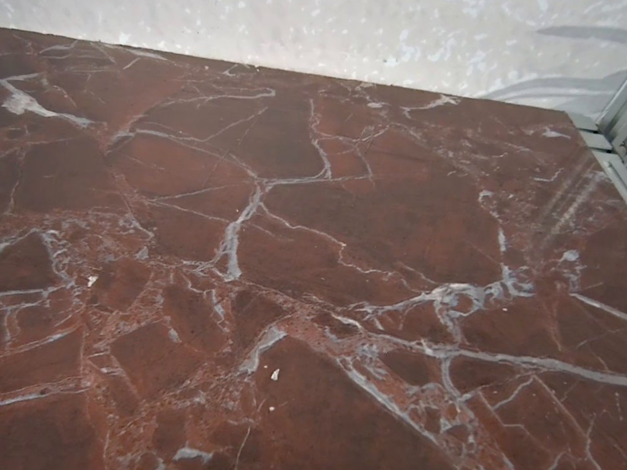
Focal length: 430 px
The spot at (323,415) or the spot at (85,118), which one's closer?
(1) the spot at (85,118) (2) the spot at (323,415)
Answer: 2
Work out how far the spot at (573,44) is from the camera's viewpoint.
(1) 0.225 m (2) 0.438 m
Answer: 2
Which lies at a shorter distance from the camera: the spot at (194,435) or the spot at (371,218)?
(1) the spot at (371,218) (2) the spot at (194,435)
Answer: 2
